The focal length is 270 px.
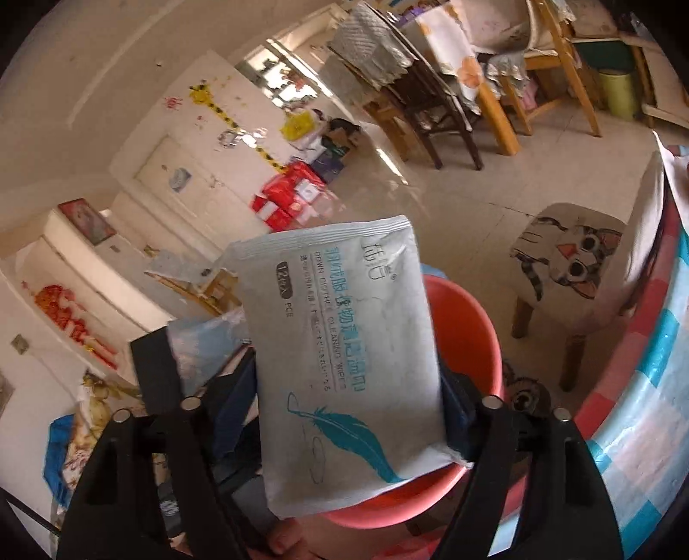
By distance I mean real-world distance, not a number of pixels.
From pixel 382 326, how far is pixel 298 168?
283.4 cm

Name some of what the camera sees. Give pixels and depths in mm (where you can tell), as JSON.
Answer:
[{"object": "grey wipes packet", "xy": [345, 353], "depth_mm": 100}, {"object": "cat-face cushion", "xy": [569, 267]}]

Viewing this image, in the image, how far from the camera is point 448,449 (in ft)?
0.254

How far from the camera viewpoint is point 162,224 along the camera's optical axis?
2.583 metres

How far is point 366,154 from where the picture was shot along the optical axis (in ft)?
8.178

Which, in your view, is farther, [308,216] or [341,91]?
[308,216]

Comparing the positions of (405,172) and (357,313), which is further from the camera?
(405,172)

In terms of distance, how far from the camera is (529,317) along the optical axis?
511mm

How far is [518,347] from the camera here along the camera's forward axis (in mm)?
549

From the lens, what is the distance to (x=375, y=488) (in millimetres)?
78

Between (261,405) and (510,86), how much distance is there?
144.6cm

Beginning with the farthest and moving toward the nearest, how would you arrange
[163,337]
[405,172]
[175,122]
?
[175,122] > [405,172] > [163,337]

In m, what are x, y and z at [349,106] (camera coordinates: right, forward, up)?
(0.053, 1.454, 1.148)

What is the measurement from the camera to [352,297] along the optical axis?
106mm

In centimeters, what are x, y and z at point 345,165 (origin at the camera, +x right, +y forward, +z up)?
(4.8, 277.7, 131.7)

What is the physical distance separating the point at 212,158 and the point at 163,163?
64.0cm

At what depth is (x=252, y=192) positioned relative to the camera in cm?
278.0

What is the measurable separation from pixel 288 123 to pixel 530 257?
2.950 m
